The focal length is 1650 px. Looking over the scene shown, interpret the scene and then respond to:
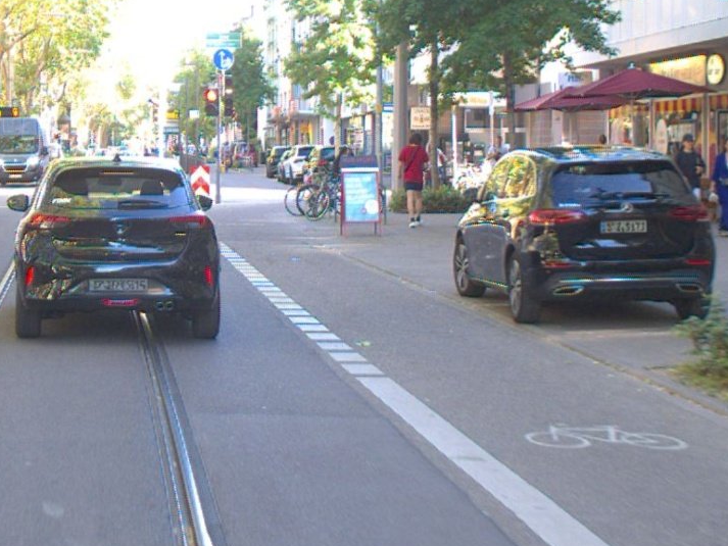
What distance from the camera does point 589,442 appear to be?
9263mm

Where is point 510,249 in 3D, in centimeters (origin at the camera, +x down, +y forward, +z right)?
(-22, 1608, 138)

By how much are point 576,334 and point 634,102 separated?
22150 mm

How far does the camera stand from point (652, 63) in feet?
134

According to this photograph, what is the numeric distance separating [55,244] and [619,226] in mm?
5234

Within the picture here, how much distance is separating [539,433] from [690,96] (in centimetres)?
2935

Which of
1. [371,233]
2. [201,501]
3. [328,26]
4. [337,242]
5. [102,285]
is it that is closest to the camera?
[201,501]

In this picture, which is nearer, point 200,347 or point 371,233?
point 200,347

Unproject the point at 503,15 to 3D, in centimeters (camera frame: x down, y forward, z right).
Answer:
(-436, 2958, 248)

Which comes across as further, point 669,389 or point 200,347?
point 200,347

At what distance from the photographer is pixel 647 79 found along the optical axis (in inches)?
1386

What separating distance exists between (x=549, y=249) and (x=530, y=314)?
749 millimetres

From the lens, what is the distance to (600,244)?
15112 millimetres

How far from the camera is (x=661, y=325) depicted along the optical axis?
15139 mm

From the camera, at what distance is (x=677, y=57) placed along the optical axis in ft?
126

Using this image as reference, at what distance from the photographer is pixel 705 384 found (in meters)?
11.6

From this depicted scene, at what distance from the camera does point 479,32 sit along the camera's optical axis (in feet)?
97.6

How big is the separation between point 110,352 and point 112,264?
2.17 feet

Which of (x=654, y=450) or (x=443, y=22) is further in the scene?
(x=443, y=22)

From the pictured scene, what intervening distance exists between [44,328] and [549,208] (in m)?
4.84

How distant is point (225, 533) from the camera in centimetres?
675

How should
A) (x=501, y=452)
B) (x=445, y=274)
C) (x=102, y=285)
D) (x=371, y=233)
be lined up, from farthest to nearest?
(x=371, y=233)
(x=445, y=274)
(x=102, y=285)
(x=501, y=452)

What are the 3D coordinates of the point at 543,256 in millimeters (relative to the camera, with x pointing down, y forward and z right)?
(-149, 15061, 1590)
